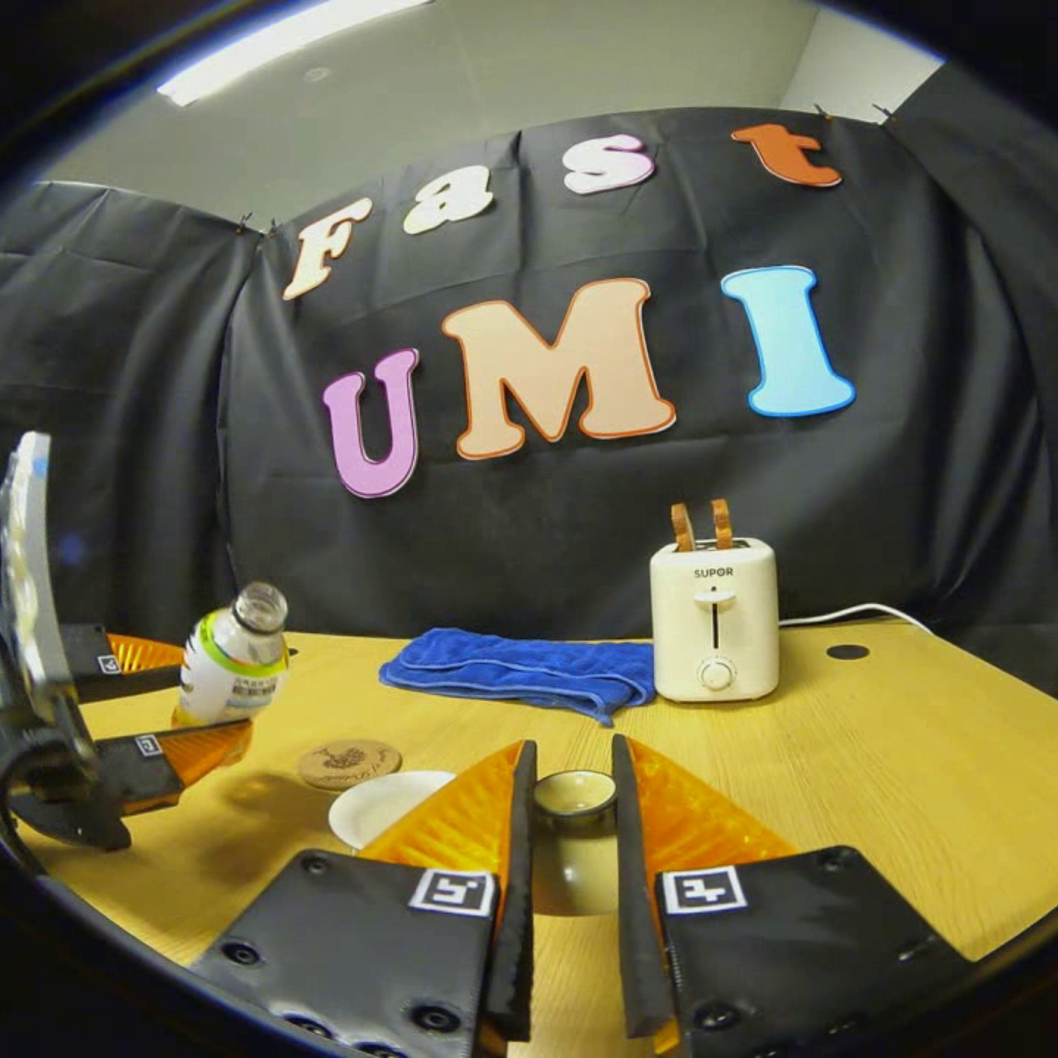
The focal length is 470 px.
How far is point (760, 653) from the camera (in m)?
0.408
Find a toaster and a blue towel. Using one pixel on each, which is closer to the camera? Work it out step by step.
Toaster: at (717, 617), depth: about 41.4 cm
Blue towel: at (517, 670), depth: about 51.2 cm
Comparison: 41.4 < 51.2
Closer to the camera: toaster
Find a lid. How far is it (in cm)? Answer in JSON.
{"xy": [573, 801], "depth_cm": 11.4}
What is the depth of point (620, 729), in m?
0.402
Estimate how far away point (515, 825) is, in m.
0.089
